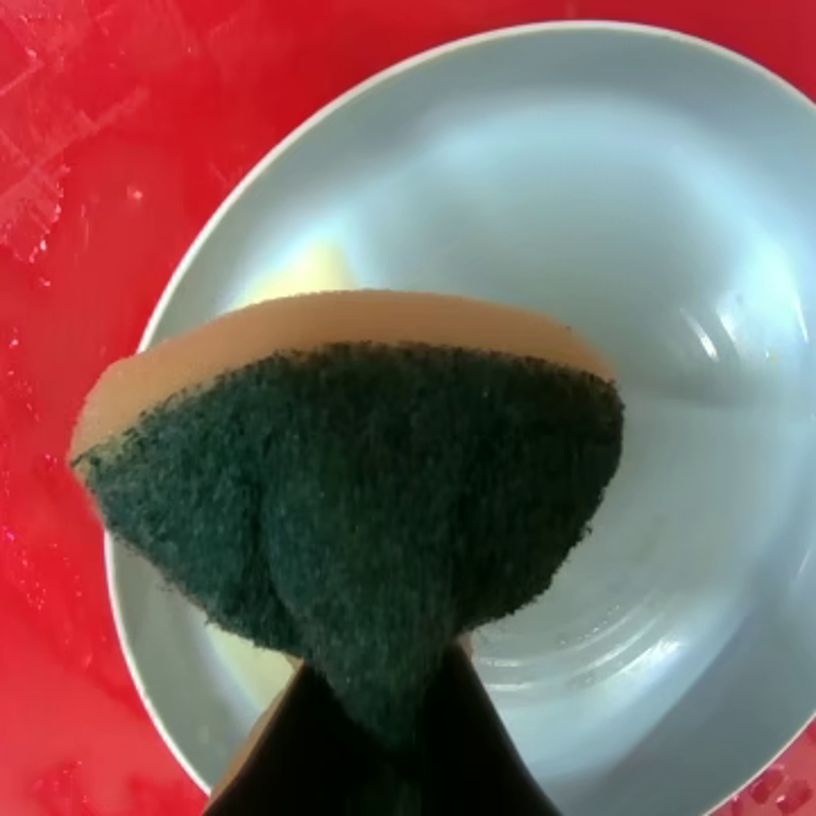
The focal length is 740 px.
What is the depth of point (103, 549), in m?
0.148
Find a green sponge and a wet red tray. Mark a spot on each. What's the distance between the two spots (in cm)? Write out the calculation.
Green sponge: at (352, 490), depth ≈ 7.3 cm
Wet red tray: at (14, 139), depth ≈ 12.7 cm
Gap in the image plane ≈ 8.3 cm
Depth gap = 12.7 - 7.3 = 5.4 cm
Total distance = √(gap in the image plane² + depth gap²) = √(8.3² + 5.4²) = 9.9 cm
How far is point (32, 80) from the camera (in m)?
0.126
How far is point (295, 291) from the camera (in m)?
0.144
